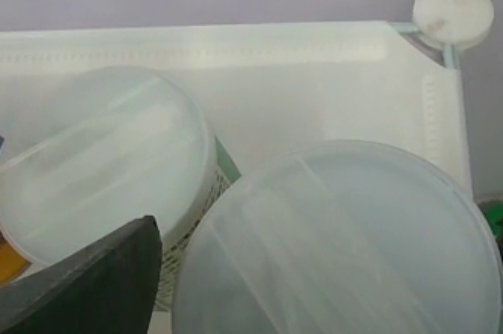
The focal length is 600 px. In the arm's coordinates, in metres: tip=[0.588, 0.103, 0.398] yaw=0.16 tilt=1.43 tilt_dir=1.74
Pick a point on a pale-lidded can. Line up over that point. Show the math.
Pale-lidded can: at (338, 305)
Going straight down, the gripper lands at: (326, 235)
Error right in the picture: about 0.003 m
Error up in the picture: about -0.023 m
Picture right, in the arm's axes = (cos(yaw), sin(yaw)) = (cos(0.16), sin(0.16)) = (0.987, 0.159)
Picture up, in the arm's axes = (-sin(yaw), cos(yaw)) = (-0.159, 0.987)
Move = error right * picture right + error up * picture up = 0.003 * (0.987, 0.159) + (-0.023) * (-0.159, 0.987) = (0.007, -0.022) m
Target = tip + move = (0.588, 0.103) + (0.007, -0.022) = (0.595, 0.081) m
Length of the move = sqrt(0.007^2 + (-0.022)^2) = 0.023 m
Lined up before the move (within 0.02 m)? 0.023 >= 0.02, so no
